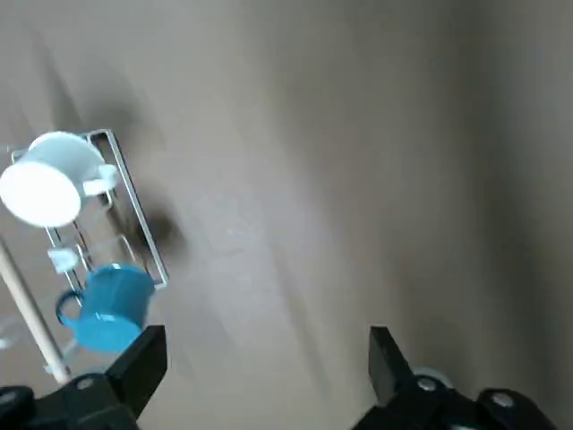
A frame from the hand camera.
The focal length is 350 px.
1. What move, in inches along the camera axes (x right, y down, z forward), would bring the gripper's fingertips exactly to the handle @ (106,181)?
-6.7, -3.5, 7.1
